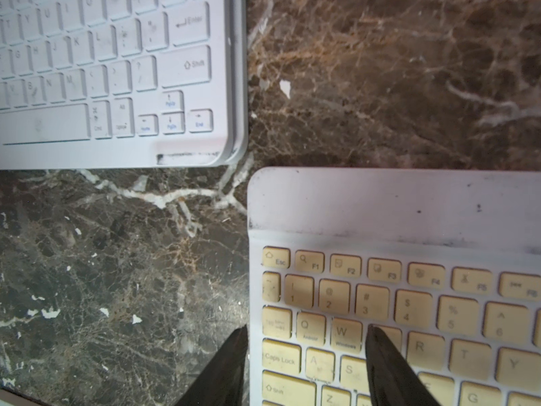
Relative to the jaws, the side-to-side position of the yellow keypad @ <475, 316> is seven centimetres right.
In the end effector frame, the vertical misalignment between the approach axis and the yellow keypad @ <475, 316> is one centimetre up.
